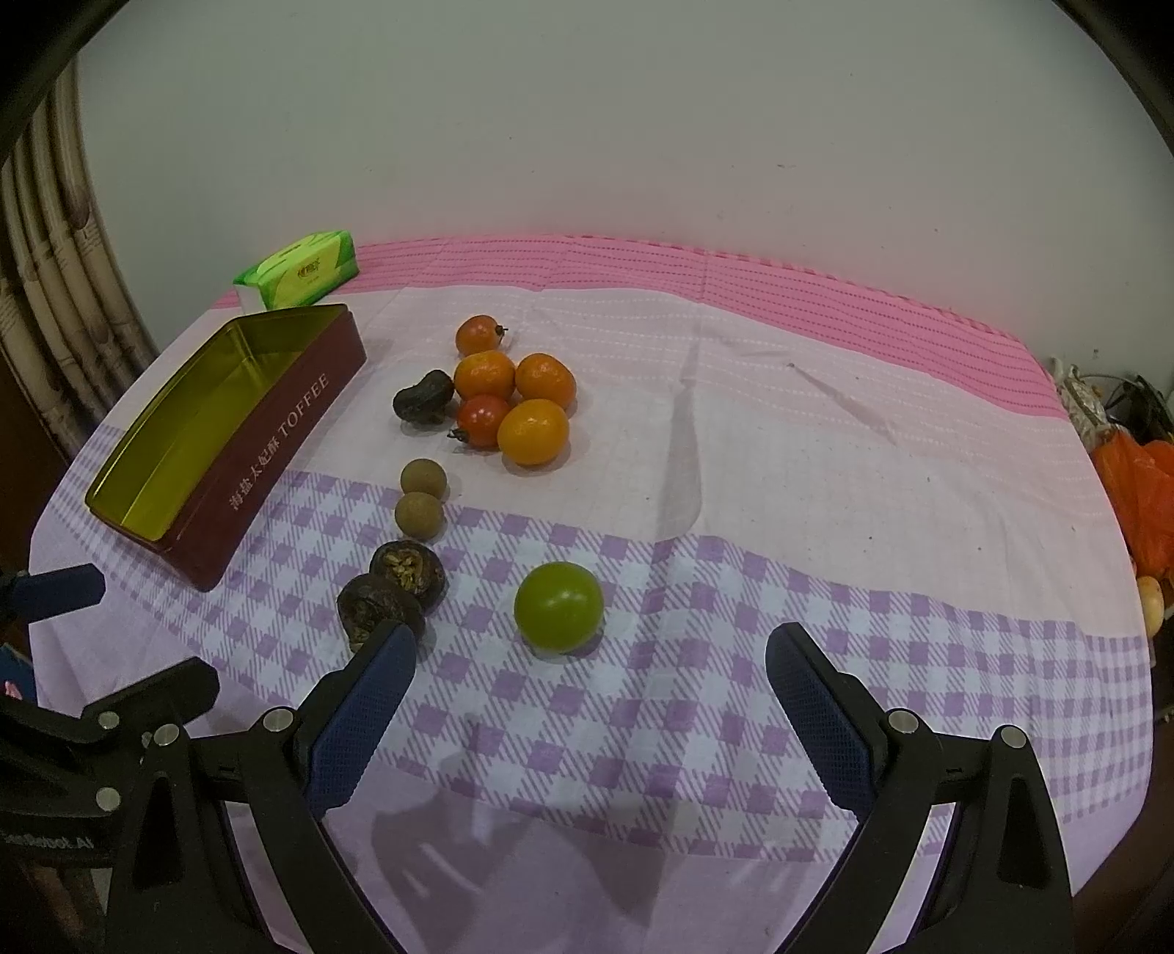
**Question:** Consider two statements: the green tissue pack is to the right of the green fruit near 558,606, and the green tissue pack is to the left of the green fruit near 558,606. Which statement fails, the second claim or the first claim?
**Answer:** The first claim.

**Question:** If the arm slides the green fruit near 558,606 to the right in the image, does that move it toward or away from the green tissue pack?
**Answer:** Away from.

**Question:** Turn the image upside down: which of the green fruit near 558,606 or the green tissue pack would now appear lower?
**Answer:** The green tissue pack.

**Question:** If pixel size alone were used to judge real size, would that method overestimate or underestimate the green tissue pack relative to the green fruit near 558,606?
**Answer:** Underestimate.

